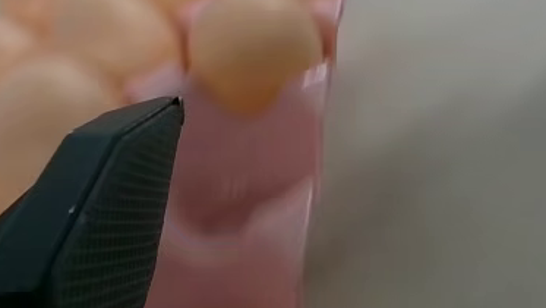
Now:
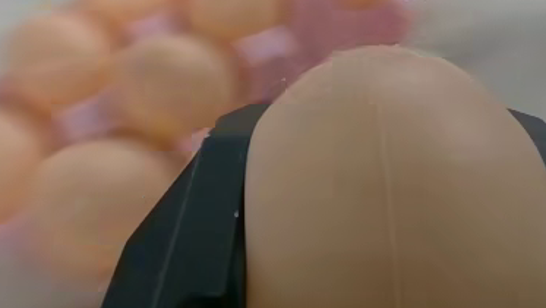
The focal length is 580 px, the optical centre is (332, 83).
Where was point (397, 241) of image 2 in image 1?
moved
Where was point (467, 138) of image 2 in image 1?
moved
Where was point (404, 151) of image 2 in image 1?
moved
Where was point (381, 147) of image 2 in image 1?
moved
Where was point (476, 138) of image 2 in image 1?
moved
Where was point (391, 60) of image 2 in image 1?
moved
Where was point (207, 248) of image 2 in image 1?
on the gripper
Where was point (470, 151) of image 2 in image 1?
moved
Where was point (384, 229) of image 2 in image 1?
moved
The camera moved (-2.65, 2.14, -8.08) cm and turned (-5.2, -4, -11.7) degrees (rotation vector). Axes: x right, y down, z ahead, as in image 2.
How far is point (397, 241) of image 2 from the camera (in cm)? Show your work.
Match in image 1: it moved, so can't triangulate
Depth ≈ 5.9 cm
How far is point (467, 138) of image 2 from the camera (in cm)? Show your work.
Match in image 1: it moved, so can't triangulate
Depth ≈ 6.5 cm
